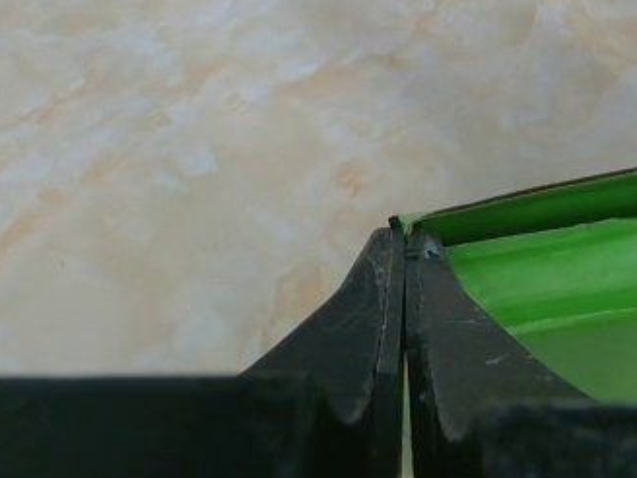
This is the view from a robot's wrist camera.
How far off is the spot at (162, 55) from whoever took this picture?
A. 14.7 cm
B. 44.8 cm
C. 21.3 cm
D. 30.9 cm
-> D. 30.9 cm
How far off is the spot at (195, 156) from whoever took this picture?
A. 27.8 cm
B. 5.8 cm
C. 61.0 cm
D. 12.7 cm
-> A. 27.8 cm
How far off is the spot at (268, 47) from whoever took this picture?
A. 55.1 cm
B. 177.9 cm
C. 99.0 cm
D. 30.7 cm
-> D. 30.7 cm
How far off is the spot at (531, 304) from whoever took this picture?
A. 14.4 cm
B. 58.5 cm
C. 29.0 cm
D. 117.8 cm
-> A. 14.4 cm
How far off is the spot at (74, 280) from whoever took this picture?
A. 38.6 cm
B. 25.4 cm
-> B. 25.4 cm
